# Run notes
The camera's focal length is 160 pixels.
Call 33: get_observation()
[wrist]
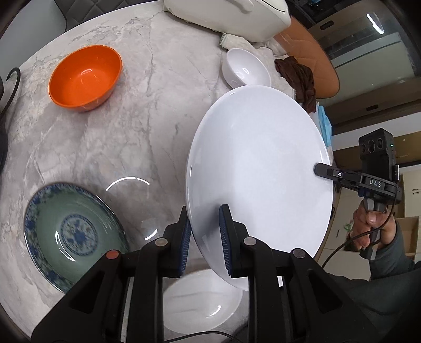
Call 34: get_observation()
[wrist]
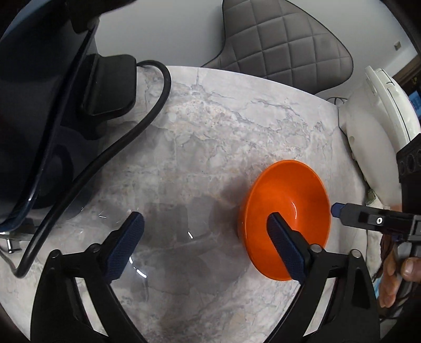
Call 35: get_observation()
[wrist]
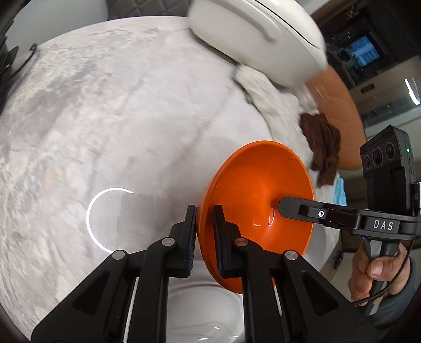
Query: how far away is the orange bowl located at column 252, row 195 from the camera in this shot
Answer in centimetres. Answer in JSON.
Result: {"answer_cm": 12.9}
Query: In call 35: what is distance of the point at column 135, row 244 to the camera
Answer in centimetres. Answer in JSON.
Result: {"answer_cm": 16.2}
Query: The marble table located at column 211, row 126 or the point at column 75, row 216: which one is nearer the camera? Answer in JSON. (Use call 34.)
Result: {"answer": "point at column 75, row 216"}
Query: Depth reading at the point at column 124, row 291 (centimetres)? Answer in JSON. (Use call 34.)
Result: {"answer_cm": 10.5}
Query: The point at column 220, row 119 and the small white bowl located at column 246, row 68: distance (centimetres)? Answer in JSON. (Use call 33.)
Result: {"answer_cm": 26.9}
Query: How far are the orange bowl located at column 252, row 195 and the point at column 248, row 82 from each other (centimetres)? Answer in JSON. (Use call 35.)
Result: {"answer_cm": 22.6}
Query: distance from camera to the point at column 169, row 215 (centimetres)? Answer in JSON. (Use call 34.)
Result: {"answer_cm": 13.7}
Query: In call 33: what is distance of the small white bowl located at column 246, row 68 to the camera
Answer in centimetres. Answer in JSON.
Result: {"answer_cm": 30.7}
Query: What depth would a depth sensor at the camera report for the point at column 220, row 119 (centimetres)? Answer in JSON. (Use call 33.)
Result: {"answer_cm": 12.8}
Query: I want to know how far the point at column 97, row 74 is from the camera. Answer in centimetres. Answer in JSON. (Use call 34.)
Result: {"answer_cm": 8.5}
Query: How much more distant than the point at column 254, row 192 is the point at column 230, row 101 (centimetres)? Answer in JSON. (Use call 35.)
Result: {"answer_cm": 13.5}
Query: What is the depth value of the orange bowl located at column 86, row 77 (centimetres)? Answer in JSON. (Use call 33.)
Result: {"answer_cm": 16.9}
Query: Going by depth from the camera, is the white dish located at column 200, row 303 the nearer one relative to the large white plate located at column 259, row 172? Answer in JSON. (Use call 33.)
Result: {"answer": false}
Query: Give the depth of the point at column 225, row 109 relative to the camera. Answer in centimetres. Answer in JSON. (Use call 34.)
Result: {"answer_cm": 18.3}
